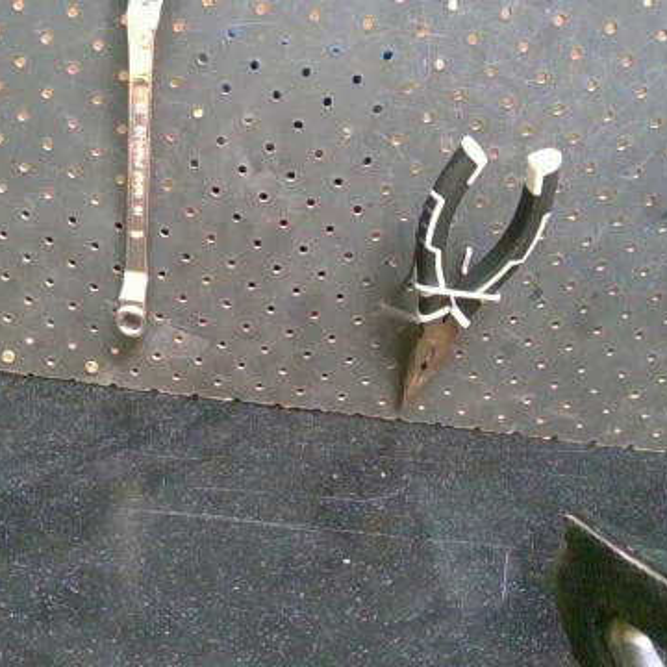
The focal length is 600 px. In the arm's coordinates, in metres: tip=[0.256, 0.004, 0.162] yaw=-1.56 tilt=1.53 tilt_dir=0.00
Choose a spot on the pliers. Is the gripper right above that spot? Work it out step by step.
Pliers: at (453, 299)
Where the gripper would land: below the picture
Gap right in the picture ≈ 0.108 m
Gap up in the picture ≈ 0.219 m
Picture right, in the arm's axes = (cos(yaw), sin(yaw)) = (cos(-1.56), sin(-1.56)) = (0.011, -1.000)
Picture up, in the arm's axes = (-sin(yaw), cos(yaw)) = (1.000, 0.011)
Move = gap right × picture right + gap up × picture up = 0.108 × (0.011, -1.000) + 0.219 × (1.000, 0.011) = (0.220, -0.106) m
Goal = tip + move = (0.256, 0.004) + (0.220, -0.106) = (0.476, -0.102) m
Distance to move = √(0.220² + (-0.106)²) = 0.244 m
Lined up (within 0.02 m)? 0.244 ≥ 0.02, so no
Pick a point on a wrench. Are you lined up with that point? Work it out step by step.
Wrench: at (132, 280)
Where the gripper would land: below the picture
Gap right in the picture ≈ -0.064 m
Gap up in the picture ≈ 0.250 m
Picture right, in the arm's axes = (cos(yaw), sin(yaw)) = (cos(-1.56), sin(-1.56)) = (0.011, -1.000)
Picture up, in the arm's axes = (-sin(yaw), cos(yaw)) = (1.000, 0.011)
Move = gap right × picture right + gap up × picture up = -0.064 × (0.011, -1.000) + 0.250 × (1.000, 0.011) = (0.249, 0.067) m
Goal = tip + move = (0.256, 0.004) + (0.249, 0.067) = (0.505, 0.071) m
Distance to move = √(0.249² + 0.067²) = 0.258 m
Lined up (within 0.02 m)? 0.258 ≥ 0.02, so no
